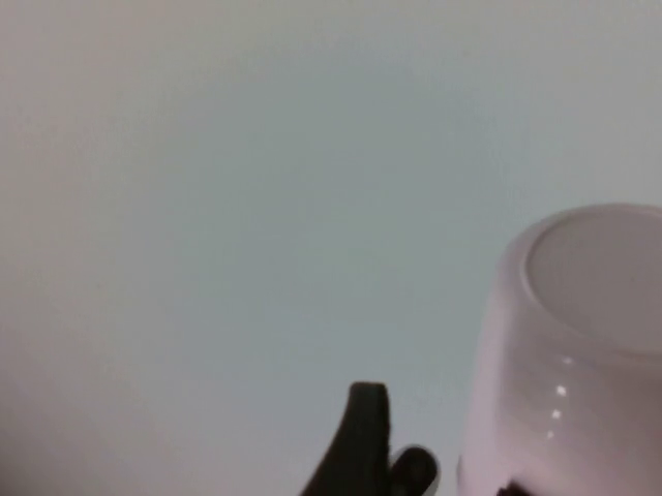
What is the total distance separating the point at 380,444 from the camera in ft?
0.301
